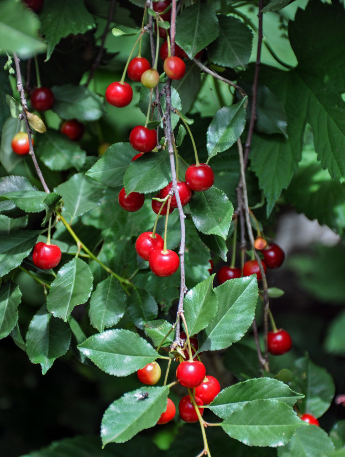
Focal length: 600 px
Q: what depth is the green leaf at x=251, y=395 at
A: Maybe 35.4 cm.
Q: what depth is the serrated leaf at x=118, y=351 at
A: Maybe 34.1 cm.
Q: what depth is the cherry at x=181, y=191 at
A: Maybe 36.3 cm.
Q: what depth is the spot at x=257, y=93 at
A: Maybe 46.9 cm.
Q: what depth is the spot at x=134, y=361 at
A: Maybe 33.9 cm.
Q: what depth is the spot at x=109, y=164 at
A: Maybe 39.3 cm.
